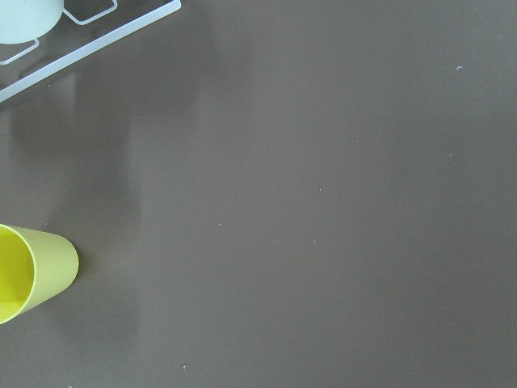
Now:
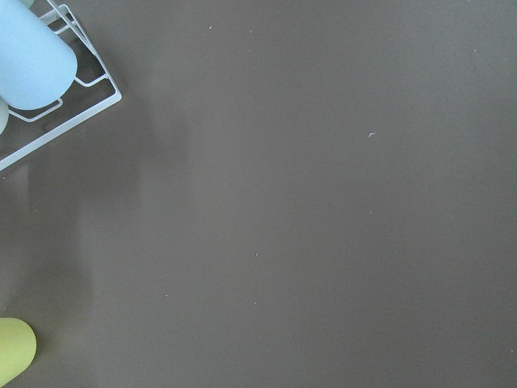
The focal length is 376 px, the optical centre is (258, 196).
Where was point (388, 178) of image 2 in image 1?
[473, 118]
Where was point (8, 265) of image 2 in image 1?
[51, 180]
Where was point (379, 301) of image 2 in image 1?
[449, 251]
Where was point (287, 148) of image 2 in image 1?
[362, 76]
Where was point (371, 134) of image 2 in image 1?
[458, 67]
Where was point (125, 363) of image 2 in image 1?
[171, 291]
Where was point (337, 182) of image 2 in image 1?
[415, 118]
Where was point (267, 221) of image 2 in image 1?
[333, 155]
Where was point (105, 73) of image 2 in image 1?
out of view
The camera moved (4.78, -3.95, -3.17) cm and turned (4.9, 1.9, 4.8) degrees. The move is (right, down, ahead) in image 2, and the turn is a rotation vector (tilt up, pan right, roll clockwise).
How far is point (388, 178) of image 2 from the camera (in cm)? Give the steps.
In image 1: (473, 118)
Lens distortion: small
With the camera's turn undone = (473, 118) rotated by (-4.9, -1.9, -4.8) degrees = (448, 136)
Disparity in x = 448 − 388 = 60 px
Pixels from centre = 448 − 258 = 190 px
Depth = (focal length × move right − pixels from centre × move ahead) ÷ disparity = (376 × 4.78 − 190 × (-3.17)) ÷ 60 = (1797.28 − (-602.3)) ÷ 60 = 2399.58 ÷ 60 = 40.0 cm
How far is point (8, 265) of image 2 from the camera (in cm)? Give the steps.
In image 1: (51, 180)
Lens distortion: small
With the camera's turn undone = (51, 180) rotated by (-4.9, -1.9, -4.8) degrees = (35, 230)
Disparity in y = 230 − 265 = -35 px
Pixels from centre = 230 − 196 = 34 px
Depth = (focal length × move down − pixels from centre × move ahead) ÷ disparity = (376 × (-3.95) − 34 × (-3.17)) ÷ (-35) = (-1485.2 − (-107.78)) ÷ (-35) = -1377.42 ÷ (-35) = 39.4 cm
